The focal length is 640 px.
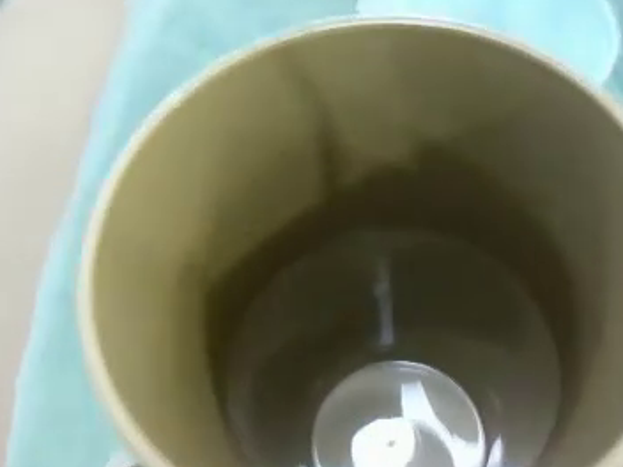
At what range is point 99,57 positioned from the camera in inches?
14.24

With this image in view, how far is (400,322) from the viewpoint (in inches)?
6.47

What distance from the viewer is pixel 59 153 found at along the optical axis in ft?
1.072

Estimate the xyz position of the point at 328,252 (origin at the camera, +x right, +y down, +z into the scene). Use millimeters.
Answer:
(4, 4, 151)

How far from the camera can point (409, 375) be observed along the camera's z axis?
0.169 meters

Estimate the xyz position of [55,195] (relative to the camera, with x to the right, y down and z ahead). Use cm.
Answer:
(-13.2, -1.8, 31.2)

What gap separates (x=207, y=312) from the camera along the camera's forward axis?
0.418ft

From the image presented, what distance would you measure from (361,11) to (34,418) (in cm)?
21.5

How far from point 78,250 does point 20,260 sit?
5.8 cm

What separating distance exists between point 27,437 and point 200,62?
0.650ft

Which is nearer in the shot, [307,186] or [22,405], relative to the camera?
[307,186]

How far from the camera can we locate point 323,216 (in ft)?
0.469

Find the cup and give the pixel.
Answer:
[383,285]

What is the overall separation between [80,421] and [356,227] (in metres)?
0.148

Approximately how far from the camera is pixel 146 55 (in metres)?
0.320

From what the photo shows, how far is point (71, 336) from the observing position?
0.246 metres
